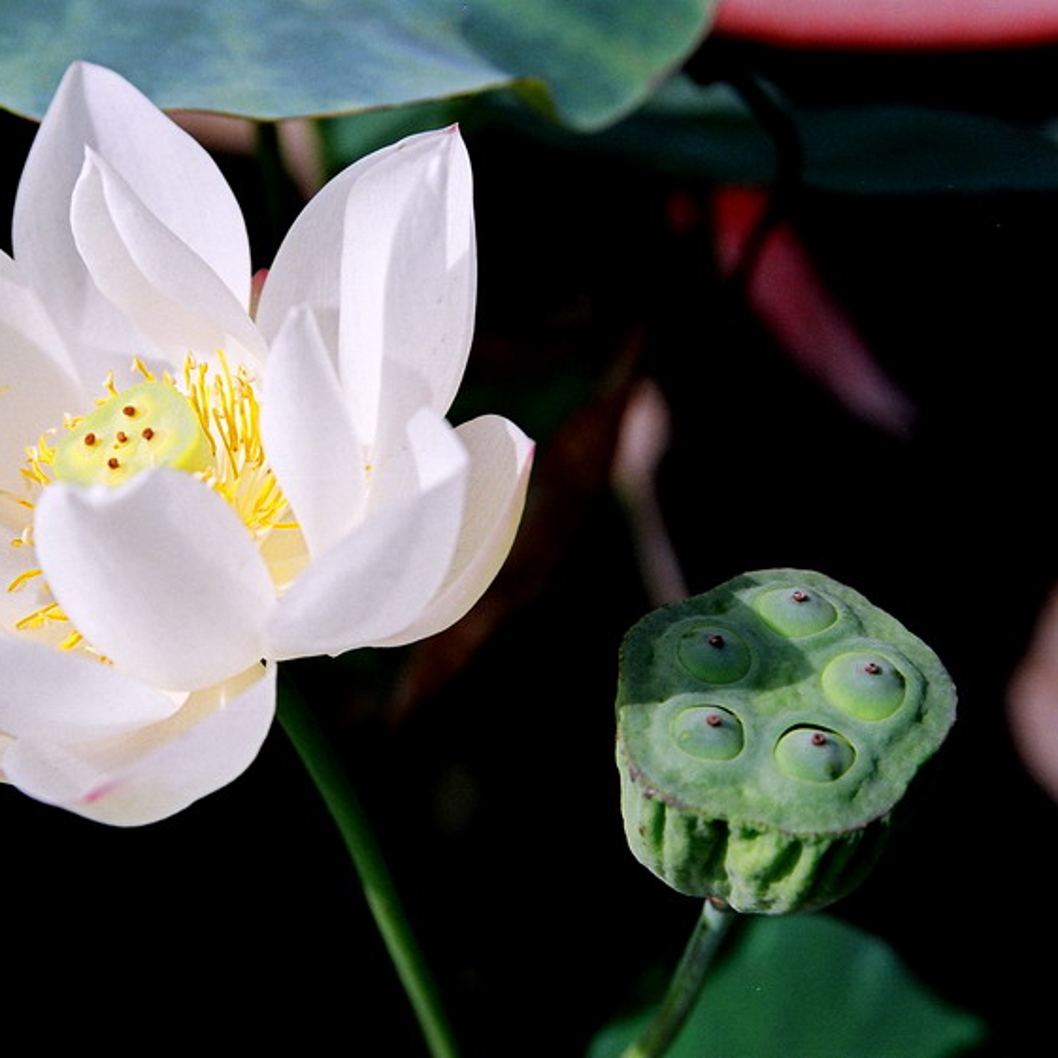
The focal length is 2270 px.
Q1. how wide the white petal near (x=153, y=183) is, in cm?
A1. around 5.2 cm

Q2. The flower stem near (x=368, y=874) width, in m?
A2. around 0.007 m

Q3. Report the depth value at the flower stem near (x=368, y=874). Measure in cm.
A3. around 54.0 cm

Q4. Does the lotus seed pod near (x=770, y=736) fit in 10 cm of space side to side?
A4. yes

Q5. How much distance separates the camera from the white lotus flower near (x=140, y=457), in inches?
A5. around 21.4 in

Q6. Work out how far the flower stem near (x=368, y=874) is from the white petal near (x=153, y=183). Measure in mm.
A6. around 171 mm

